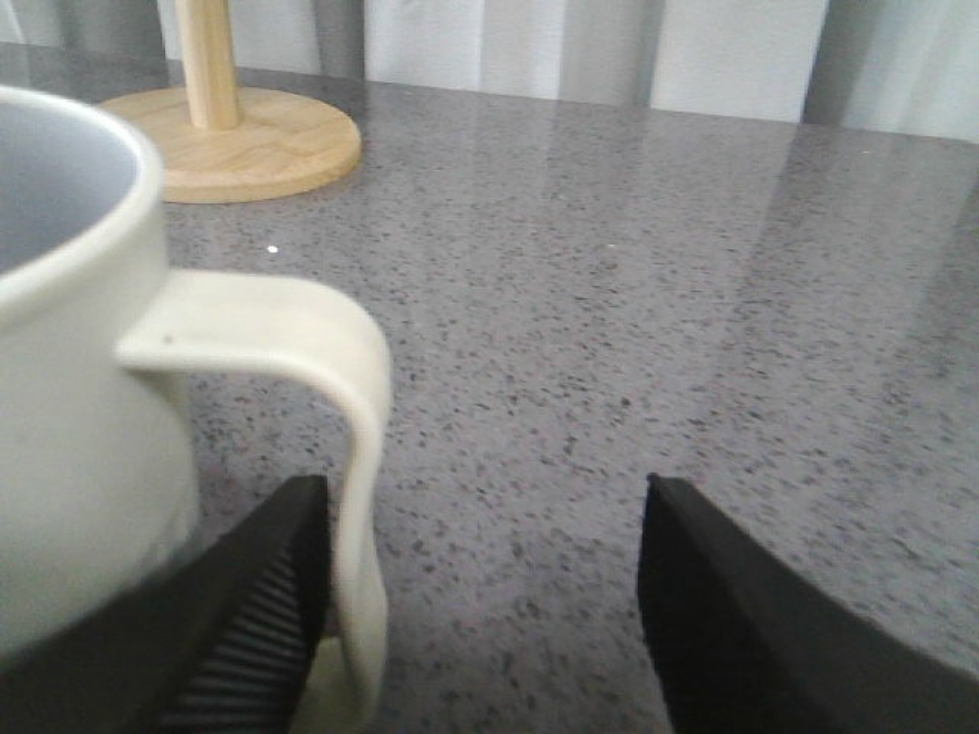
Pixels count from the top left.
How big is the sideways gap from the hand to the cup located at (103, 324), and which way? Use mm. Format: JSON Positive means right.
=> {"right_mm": -41}
